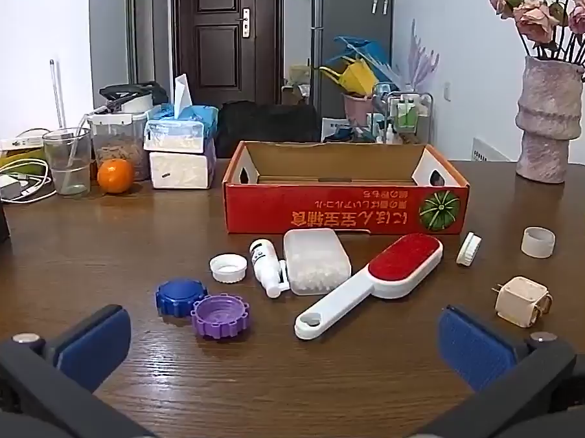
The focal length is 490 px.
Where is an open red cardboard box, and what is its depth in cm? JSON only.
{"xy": [345, 203], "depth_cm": 62.8}
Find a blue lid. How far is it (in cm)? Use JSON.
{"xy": [181, 297], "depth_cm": 46.6}
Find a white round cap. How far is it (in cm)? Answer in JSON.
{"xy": [469, 250], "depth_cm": 54.2}
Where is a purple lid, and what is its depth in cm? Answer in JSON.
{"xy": [221, 315], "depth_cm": 45.7}
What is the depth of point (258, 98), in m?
5.12
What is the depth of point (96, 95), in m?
3.01
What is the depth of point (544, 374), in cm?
7.4
